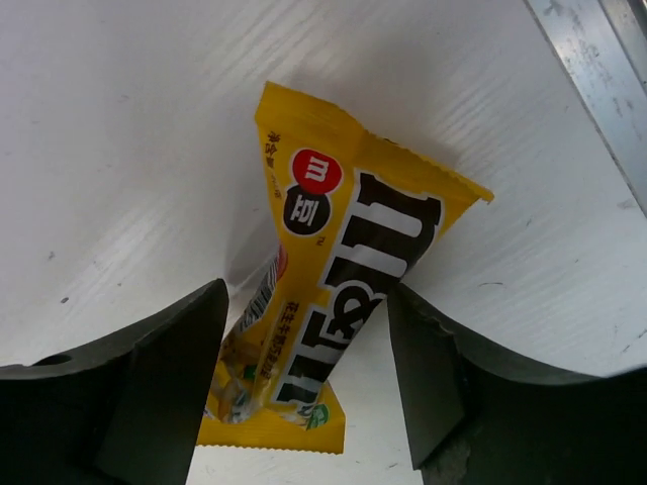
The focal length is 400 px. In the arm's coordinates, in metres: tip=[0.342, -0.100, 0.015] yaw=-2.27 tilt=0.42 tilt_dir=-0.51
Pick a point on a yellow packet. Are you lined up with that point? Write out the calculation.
Yellow packet: pixel (334, 284)
Where the gripper would land: (307, 292)
Error right in the picture ≈ 0.012 m
Error up in the picture ≈ 0.026 m
Picture right, in the arm's axes = (cos(yaw), sin(yaw)) = (cos(-2.27), sin(-2.27)) = (-0.644, -0.765)
Picture up, in the arm's axes = (-sin(yaw), cos(yaw)) = (0.765, -0.644)
Move = error right · picture right + error up · picture up = 0.012 · (-0.644, -0.765) + 0.026 · (0.765, -0.644) = (0.012, -0.026) m
New position = tip + move = (0.342, -0.100) + (0.012, -0.026) = (0.354, -0.126) m
Distance to move = √(0.012² + (-0.026)²) = 0.029 m
Lined up (within 0.02 m)? 0.029 ≥ 0.02, so no
